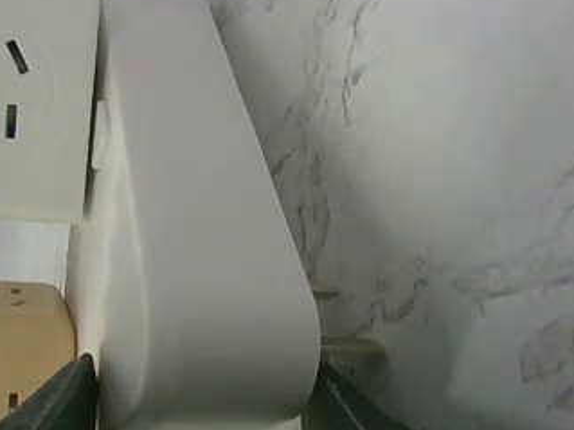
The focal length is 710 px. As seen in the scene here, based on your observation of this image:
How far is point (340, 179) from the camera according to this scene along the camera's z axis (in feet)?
0.50

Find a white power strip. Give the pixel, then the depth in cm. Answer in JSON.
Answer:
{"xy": [186, 204], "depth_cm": 12.8}

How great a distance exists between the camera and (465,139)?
0.417ft

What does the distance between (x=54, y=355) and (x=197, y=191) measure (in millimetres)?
69

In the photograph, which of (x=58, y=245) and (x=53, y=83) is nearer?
(x=53, y=83)

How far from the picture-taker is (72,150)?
0.524 feet

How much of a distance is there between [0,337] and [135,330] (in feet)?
0.23

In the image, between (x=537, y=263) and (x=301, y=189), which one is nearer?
(x=537, y=263)

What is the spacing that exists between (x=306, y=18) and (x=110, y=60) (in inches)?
1.82

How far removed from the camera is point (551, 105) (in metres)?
0.11

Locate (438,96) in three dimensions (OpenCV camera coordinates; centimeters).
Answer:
(2.7, -2.1, 13.3)

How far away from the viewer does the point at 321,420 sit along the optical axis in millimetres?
122

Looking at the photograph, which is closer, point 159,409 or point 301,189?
point 159,409

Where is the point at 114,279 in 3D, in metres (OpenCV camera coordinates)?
(-0.033, 0.012, 0.133)

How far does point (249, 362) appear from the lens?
114 millimetres

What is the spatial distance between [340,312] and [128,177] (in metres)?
0.05

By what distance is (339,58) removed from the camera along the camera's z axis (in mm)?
157

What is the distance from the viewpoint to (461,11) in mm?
130
